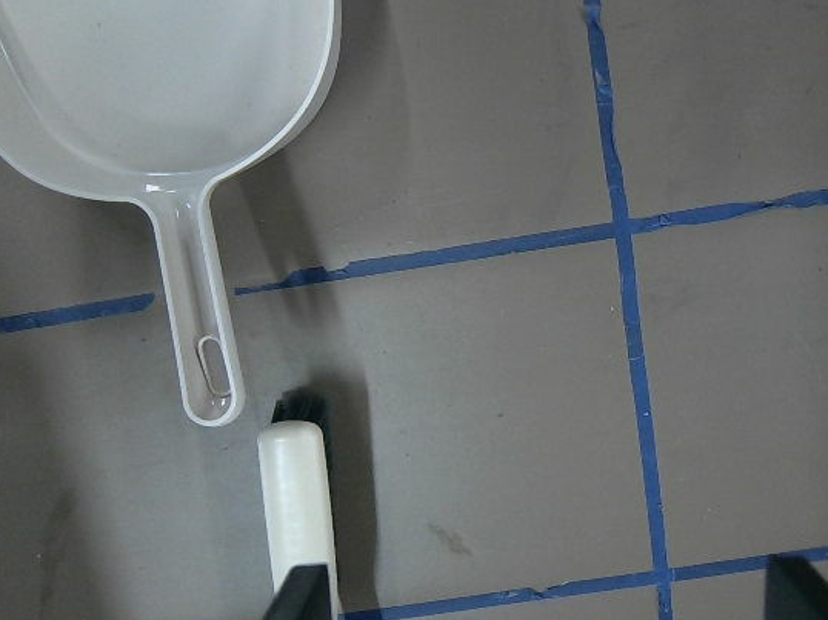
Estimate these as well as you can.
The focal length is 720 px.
Question: How long is the handle at (211, 380) from one end to the other in centimeters?
Answer: It measures roughly 13.1 centimetres.

Question: Does the handle at (211, 380) surpass 7 centimetres in width?
Answer: No

